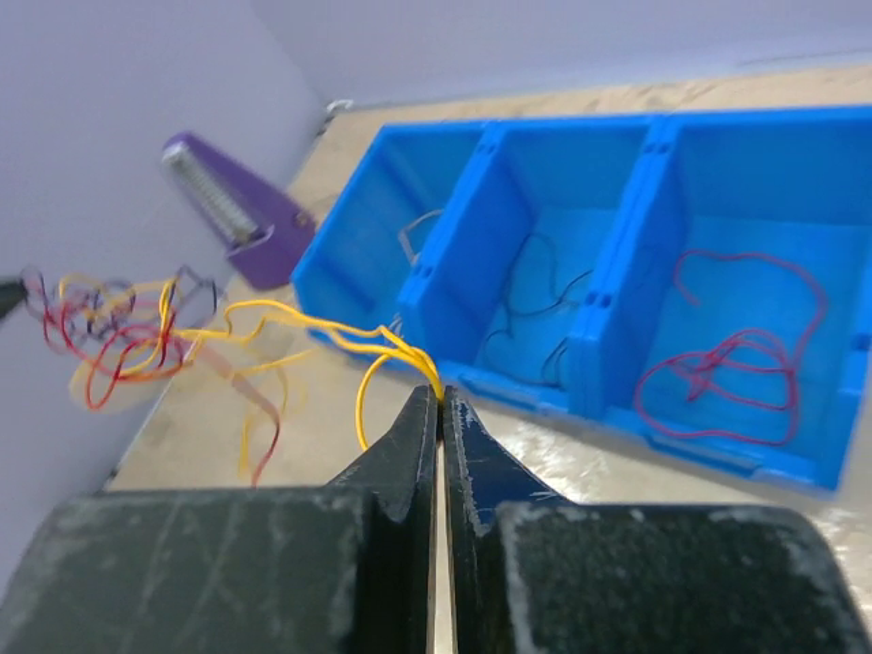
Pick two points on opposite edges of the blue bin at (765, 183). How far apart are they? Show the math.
Actual size: about 24.7 cm
Edge pixels: (707, 463), (761, 111)
Apparent size = sqrt((761 - 707)^2 + (463 - 111)^2) = 356 px
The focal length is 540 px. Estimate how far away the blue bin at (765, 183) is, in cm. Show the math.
Distance = focal length * actual size / apparent size = 540 * 24.7 / 356 = 37.5 cm
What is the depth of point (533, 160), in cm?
50.9
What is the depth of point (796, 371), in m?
0.38
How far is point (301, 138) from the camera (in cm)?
90.3
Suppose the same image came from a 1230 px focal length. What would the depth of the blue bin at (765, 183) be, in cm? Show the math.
Distance = focal length * actual size / apparent size = 1230 * 24.7 / 356 = 85.3 cm
